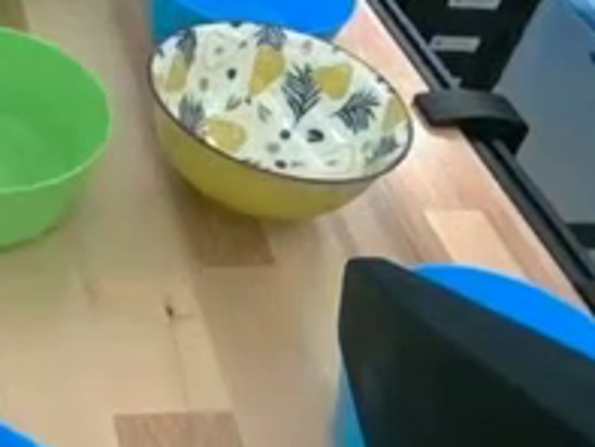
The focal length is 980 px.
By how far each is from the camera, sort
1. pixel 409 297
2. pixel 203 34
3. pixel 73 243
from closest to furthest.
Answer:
pixel 409 297 → pixel 73 243 → pixel 203 34

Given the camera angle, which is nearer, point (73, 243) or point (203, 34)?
point (73, 243)

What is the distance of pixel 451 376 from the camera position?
0.09 meters

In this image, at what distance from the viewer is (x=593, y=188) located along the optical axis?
2.14 m

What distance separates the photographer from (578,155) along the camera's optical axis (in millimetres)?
2225

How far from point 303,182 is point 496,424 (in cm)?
34.8

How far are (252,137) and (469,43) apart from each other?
0.43m

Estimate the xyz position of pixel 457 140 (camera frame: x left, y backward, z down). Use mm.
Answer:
(-85, -579, -48)

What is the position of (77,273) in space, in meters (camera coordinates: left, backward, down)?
(0.094, -0.415, 0.022)

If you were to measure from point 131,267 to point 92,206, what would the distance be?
1.54 inches

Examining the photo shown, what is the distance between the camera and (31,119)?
45.5cm

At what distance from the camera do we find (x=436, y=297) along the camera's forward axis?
101 mm

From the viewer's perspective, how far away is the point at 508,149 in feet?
1.94

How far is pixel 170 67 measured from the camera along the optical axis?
0.47m

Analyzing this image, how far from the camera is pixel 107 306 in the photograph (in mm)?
408

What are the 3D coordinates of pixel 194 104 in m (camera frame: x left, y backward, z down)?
(0.052, -0.490, -0.060)

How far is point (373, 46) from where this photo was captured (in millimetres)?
631

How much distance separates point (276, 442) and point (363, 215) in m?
0.15

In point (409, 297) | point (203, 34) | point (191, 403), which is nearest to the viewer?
point (409, 297)

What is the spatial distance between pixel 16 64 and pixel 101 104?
0.170 feet

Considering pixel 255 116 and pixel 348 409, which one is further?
pixel 255 116

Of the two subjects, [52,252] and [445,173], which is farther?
[445,173]

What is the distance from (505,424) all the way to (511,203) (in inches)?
18.68
